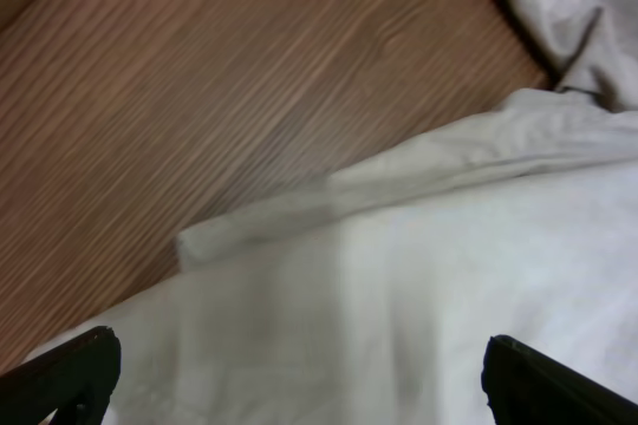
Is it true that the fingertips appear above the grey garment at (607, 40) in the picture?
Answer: no
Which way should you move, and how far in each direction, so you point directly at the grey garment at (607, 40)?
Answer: right by 18.3 centimetres and up by 6.5 centimetres
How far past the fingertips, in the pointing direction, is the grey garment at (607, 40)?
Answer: ~18.0 centimetres
